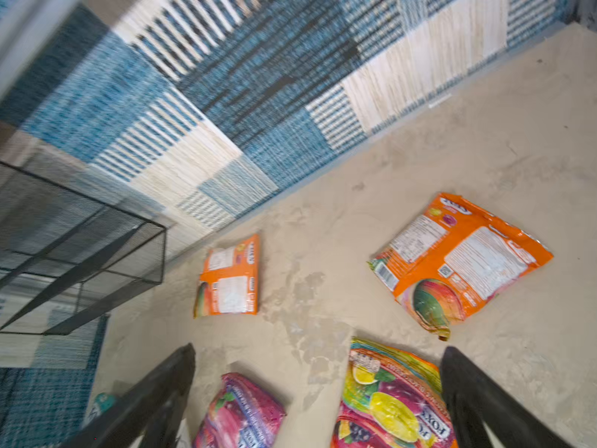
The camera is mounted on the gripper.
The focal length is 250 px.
**Question:** How far into the scene is point (474, 394), counting from the camera?
**Answer:** The range from the camera to point (474, 394) is 72 millimeters.

**Question:** How far into the scene is point (408, 70), counting from the camera?
**Answer:** The range from the camera to point (408, 70) is 401 millimeters.

**Question:** How far into the scene is point (349, 250), counting from the camera?
**Answer:** The range from the camera to point (349, 250) is 390 millimeters.

